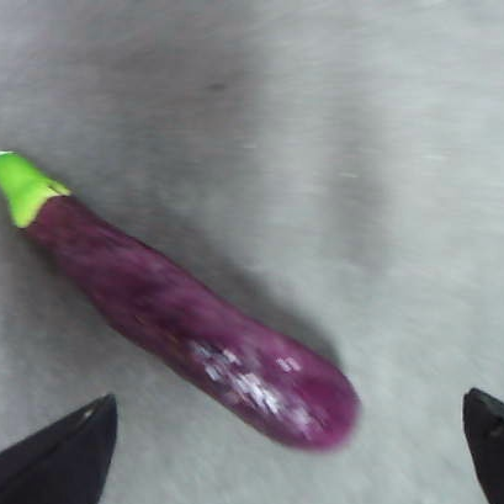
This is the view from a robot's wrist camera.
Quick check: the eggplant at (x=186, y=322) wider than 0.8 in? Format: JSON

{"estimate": true}

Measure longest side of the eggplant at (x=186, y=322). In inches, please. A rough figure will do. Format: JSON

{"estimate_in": 6}

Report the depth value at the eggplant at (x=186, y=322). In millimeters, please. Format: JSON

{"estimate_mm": 206}

